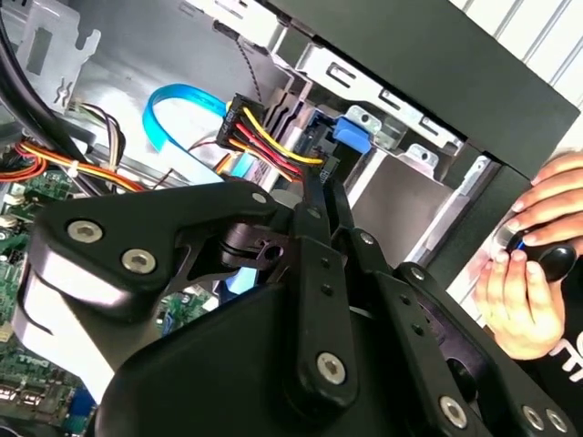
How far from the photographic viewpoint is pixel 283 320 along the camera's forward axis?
7.9cm

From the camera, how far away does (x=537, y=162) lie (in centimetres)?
16.3

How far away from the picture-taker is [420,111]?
0.151m

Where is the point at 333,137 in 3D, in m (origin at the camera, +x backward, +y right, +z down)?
(-0.157, 0.019, -0.035)

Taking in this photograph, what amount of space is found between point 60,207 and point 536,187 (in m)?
0.422

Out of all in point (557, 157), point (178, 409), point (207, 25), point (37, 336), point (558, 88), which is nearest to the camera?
point (178, 409)

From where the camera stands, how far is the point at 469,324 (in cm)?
10.2

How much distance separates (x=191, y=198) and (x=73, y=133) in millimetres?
245

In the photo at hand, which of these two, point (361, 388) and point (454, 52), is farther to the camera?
point (454, 52)

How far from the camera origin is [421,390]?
0.217 feet

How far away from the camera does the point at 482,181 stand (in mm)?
167

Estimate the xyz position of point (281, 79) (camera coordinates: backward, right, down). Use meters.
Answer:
(-0.292, -0.007, -0.111)

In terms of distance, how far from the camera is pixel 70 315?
67mm

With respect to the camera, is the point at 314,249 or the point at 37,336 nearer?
the point at 37,336

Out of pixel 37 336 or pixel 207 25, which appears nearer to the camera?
pixel 37 336

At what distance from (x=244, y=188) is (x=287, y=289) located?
1.61 inches

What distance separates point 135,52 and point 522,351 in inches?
20.00

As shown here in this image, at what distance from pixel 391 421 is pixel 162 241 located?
2.31 inches

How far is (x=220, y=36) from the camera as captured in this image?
0.275m

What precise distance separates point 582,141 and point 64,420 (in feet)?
1.920

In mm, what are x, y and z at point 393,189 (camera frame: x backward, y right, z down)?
(-256, 73, -19)

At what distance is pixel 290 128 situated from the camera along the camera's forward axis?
18.0cm

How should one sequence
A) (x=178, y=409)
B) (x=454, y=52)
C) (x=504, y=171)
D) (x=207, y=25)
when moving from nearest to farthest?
1. (x=178, y=409)
2. (x=454, y=52)
3. (x=504, y=171)
4. (x=207, y=25)
